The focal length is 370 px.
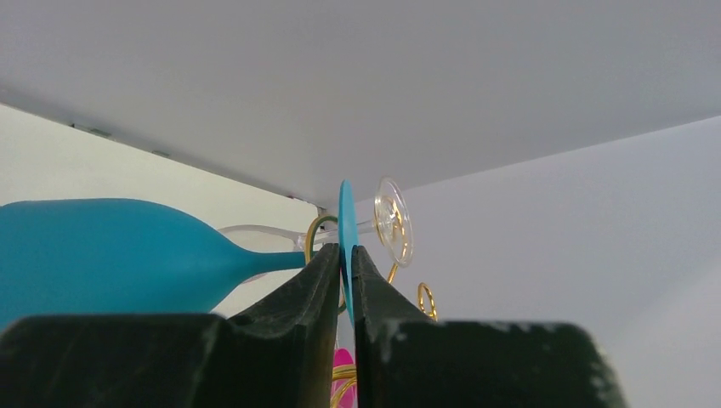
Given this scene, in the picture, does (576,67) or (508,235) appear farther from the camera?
(508,235)

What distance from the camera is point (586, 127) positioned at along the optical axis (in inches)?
27.32

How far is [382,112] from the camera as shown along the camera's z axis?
0.524 m

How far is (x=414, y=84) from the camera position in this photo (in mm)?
464

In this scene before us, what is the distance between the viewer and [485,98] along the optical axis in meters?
0.525

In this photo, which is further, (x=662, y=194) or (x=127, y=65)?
(x=662, y=194)

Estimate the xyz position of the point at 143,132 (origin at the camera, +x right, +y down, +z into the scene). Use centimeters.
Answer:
(-28.2, -10.0, 47.8)

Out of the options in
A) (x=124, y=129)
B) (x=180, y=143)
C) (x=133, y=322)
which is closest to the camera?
(x=133, y=322)

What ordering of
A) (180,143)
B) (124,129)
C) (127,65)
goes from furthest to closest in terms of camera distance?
(180,143) > (124,129) > (127,65)

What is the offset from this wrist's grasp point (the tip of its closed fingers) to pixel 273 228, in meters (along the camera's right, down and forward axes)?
(-0.167, 0.023, 0.594)

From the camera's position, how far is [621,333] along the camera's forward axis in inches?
30.04

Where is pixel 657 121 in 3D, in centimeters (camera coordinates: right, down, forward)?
(58.7, -17.2, 71.2)

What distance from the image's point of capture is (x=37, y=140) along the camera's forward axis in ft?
1.228

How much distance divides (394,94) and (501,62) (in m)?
0.134

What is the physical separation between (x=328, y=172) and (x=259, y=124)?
246mm

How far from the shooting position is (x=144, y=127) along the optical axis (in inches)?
18.38

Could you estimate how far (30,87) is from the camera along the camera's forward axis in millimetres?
359

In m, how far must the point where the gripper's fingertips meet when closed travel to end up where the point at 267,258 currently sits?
0.055

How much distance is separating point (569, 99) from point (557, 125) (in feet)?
0.353

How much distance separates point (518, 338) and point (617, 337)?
940 millimetres

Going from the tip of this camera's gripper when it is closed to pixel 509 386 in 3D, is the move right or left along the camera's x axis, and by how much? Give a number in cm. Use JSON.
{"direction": "right", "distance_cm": 1.8}

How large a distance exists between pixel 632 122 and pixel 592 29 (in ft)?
1.332

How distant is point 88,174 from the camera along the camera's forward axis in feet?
1.363

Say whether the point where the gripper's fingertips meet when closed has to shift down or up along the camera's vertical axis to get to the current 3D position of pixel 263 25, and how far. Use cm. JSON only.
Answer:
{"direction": "up", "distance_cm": 18.0}

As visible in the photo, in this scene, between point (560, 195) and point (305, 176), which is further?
point (560, 195)

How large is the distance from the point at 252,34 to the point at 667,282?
0.895 meters

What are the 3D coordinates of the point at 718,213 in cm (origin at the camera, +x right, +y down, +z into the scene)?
(71.6, 1.0, 72.5)
